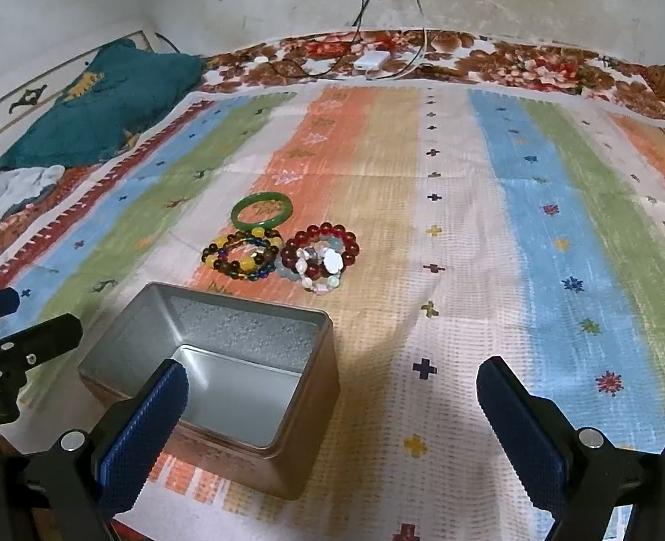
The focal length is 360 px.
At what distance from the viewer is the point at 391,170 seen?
45.7cm

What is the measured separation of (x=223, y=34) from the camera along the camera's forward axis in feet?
3.466

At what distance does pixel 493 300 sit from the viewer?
10.91 inches

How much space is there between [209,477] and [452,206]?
13.67 inches

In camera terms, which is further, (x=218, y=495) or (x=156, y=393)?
(x=218, y=495)

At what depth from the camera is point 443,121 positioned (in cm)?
57.1

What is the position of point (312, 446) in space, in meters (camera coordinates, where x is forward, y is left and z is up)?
(0.188, 0.012, -0.099)

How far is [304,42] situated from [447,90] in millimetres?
568

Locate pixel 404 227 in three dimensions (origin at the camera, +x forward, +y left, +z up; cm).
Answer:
(36.7, -7.3, 4.4)

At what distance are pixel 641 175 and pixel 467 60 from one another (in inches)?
22.81

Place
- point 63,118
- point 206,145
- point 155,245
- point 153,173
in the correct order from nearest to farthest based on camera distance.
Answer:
point 155,245
point 153,173
point 206,145
point 63,118

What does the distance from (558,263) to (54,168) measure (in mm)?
944

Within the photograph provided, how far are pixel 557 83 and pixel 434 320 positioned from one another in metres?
0.831

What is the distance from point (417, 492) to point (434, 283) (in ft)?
0.577

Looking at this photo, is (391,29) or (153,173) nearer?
(153,173)

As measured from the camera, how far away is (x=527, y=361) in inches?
9.02

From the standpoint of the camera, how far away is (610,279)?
0.905 feet

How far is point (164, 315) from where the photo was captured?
0.826 ft

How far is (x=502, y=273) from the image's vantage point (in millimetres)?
299

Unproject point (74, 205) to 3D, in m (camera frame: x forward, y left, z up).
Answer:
(0.517, 0.455, 0.112)

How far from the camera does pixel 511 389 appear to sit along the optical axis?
0.085 metres

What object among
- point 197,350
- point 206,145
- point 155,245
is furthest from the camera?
point 206,145

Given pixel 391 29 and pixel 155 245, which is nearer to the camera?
pixel 155 245
